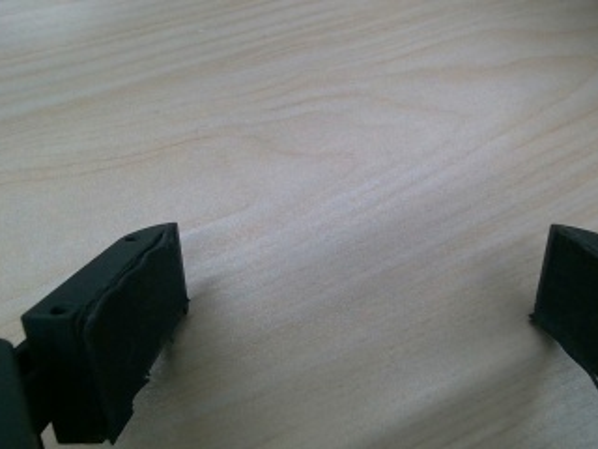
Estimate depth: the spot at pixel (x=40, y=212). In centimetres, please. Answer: The depth is 11.6 centimetres.
